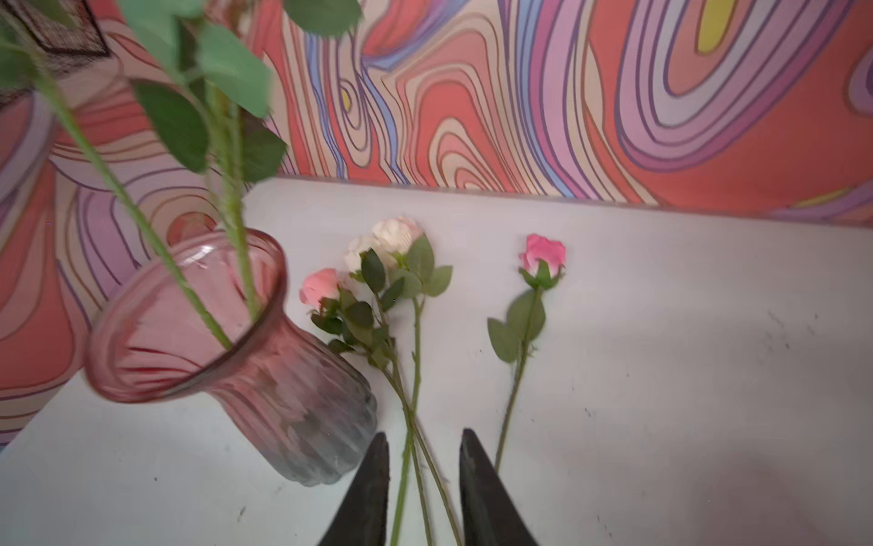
Scanning this image left to right, as in English, would you reach the pink vase @ (298, 401) after or before the centre?
before
If you stood where the camera is, facing the same way, which way, right or left, would you turn your head to look straight at the pink vase @ (298, 401)?
left
Which is horizontally closer to the right edge of the image, the green stem @ (538, 294) or the thin stem @ (398, 389)?
the green stem
Splitting the picture with one vertical line so the thin stem @ (398, 389) and the green stem @ (538, 294) land on different sides, which side gets the green stem @ (538, 294): right or left?
right
In a y-up frame laid over the photo, is the y component of the offset vector from the thin stem @ (398, 389) toward the green stem @ (538, 294) positive or negative?
positive
